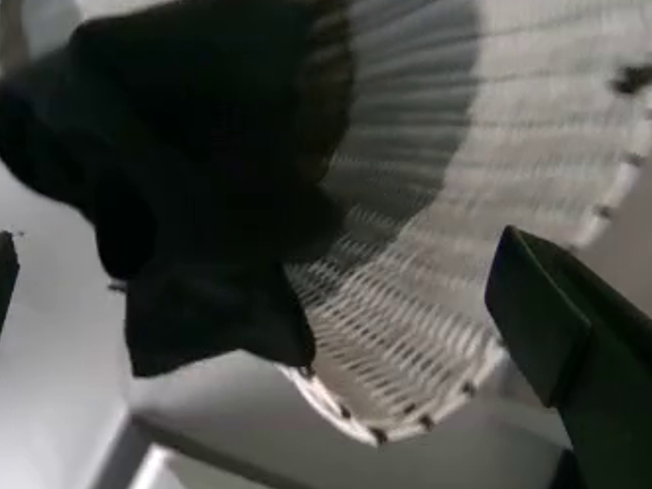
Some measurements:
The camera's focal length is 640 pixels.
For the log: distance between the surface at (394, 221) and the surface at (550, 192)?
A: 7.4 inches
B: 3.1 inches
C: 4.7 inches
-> C
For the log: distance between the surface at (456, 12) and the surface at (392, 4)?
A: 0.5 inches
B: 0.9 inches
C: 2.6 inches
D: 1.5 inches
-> C
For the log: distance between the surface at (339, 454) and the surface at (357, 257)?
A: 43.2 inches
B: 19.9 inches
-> B
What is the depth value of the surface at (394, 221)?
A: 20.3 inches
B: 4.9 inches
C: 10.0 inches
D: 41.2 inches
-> A
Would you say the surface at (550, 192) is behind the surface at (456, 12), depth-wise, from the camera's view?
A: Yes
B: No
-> B
